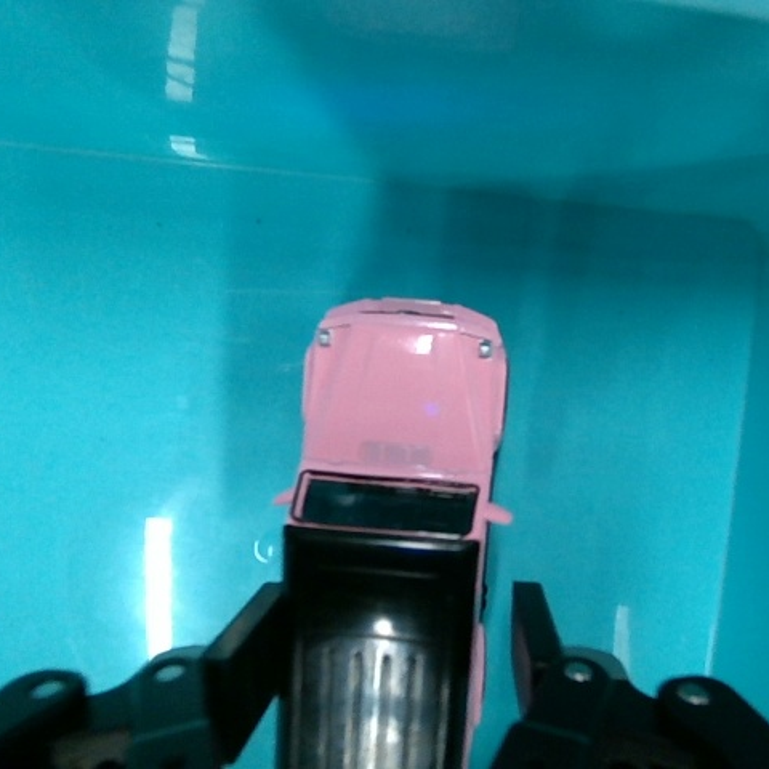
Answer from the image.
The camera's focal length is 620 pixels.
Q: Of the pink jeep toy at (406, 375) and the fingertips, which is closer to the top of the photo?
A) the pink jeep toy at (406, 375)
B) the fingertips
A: A
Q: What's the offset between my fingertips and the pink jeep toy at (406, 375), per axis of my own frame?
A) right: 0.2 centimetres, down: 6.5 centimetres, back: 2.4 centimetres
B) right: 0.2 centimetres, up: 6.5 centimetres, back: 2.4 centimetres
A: B
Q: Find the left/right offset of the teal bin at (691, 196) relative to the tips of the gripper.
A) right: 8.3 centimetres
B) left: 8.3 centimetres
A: A
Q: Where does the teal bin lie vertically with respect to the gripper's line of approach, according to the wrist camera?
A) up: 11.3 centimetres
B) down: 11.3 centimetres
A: A
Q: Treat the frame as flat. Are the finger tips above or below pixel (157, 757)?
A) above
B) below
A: A
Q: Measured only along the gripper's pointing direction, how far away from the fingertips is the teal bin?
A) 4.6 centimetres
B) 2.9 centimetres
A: B
